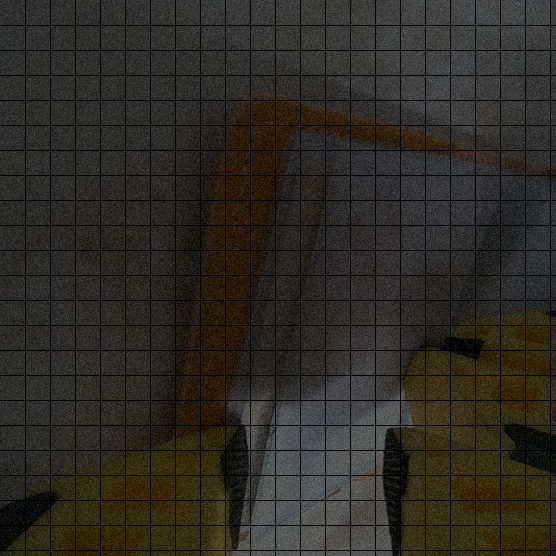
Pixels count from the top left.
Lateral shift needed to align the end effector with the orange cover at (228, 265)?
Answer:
1.5 centimetres to the left
